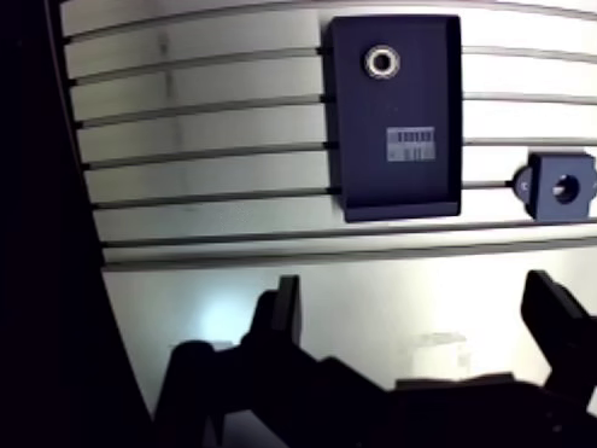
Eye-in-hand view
Prompt: Real dimensions only: which is smaller, the white label located at x=411, y=143 or the housing located at x=584, y=199?
Response: The white label

Prompt: Does the dark rectangular tray located at x=361, y=169 appear to the left or to the right of the housing located at x=584, y=199 in the frame?
Response: Left

Prompt: Reply with right or left: which side of the white label located at x=411, y=143 is the housing located at x=584, y=199 on in the image?
Response: Right

Prompt: Relative to the bearing located at x=381, y=62, tell me if the housing located at x=584, y=199 is right or left in the image.
Response: Right

Prompt: Which vertical direction in the frame gets the bearing located at x=381, y=62 over to the housing located at x=584, y=199?
Response: Down

Prompt: Regarding the picture, is the bearing located at x=381, y=62 down or up from the dark rectangular tray located at x=361, y=169?
Response: Up

